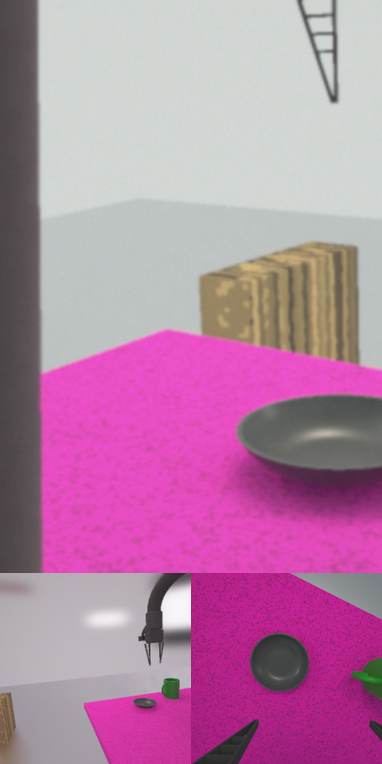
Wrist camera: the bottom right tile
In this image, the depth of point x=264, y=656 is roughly 12 in.
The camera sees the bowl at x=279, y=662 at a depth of 12 in.
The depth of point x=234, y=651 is 12 in.
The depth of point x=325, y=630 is 12 in.
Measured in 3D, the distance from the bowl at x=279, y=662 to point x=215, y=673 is 5 in.
